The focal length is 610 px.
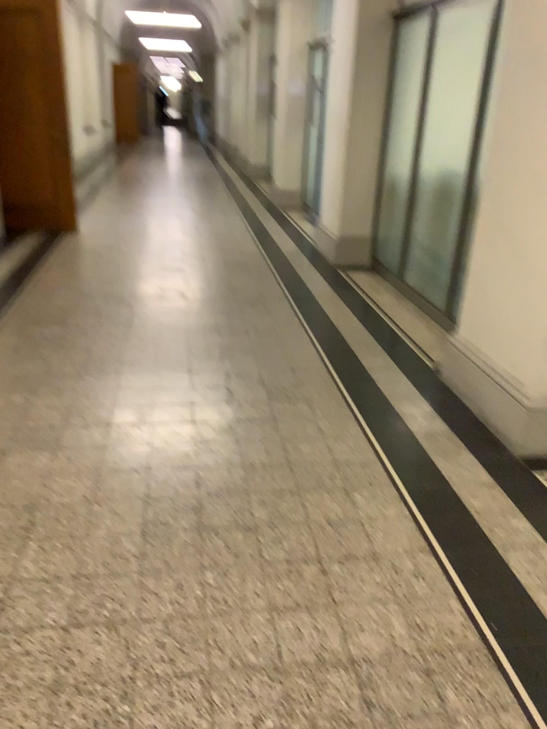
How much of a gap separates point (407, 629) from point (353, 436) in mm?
1148

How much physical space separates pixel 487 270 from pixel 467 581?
63.1 inches

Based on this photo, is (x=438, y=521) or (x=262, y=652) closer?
(x=262, y=652)

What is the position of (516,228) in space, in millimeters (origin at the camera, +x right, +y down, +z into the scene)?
(1084, -606, 2736)

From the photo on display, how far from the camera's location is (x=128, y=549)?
2.10 meters

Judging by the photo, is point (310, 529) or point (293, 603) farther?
point (310, 529)

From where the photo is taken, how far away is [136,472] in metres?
2.53

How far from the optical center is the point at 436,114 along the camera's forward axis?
14.4ft

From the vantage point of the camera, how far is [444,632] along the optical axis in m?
1.82

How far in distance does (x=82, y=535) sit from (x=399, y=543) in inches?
44.4

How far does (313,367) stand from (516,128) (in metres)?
1.62

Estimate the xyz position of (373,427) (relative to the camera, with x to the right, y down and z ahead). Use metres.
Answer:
(0.48, 0.32, 2.98)

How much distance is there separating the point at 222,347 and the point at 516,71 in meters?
2.16

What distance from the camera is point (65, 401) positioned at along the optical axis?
308cm

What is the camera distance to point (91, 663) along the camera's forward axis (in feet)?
5.51

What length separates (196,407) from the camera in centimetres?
308

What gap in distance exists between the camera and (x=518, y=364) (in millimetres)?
2691

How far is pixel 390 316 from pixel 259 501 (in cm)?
254

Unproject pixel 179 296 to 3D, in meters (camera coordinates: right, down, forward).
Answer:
(-0.74, -0.51, 4.73)

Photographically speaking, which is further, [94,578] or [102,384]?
[102,384]

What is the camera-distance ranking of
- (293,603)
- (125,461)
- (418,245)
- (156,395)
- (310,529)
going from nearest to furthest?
(293,603)
(310,529)
(125,461)
(156,395)
(418,245)

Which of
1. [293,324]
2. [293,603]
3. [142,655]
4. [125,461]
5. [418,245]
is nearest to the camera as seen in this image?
[142,655]

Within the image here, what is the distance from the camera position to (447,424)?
3.03 metres
